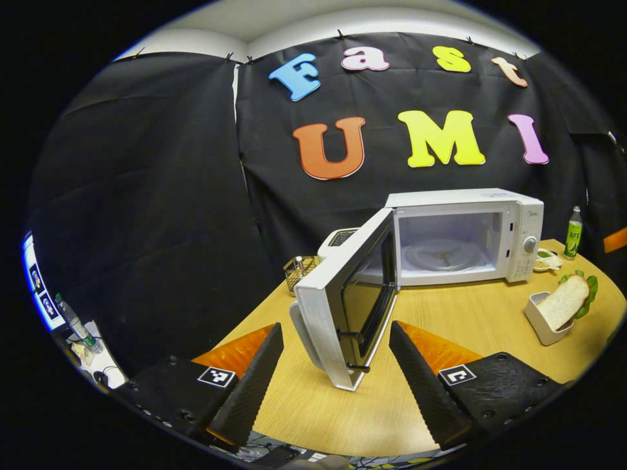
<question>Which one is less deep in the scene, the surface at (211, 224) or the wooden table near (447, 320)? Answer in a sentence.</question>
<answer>The wooden table near (447, 320) is closer to the camera.</answer>
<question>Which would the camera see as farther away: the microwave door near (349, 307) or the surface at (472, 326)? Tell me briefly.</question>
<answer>Farther: the surface at (472, 326)</answer>
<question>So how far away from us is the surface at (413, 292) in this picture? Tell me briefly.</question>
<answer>About 45.3 cm.</answer>
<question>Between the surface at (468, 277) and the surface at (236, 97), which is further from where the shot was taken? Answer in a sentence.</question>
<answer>The farther one is the surface at (236, 97).</answer>
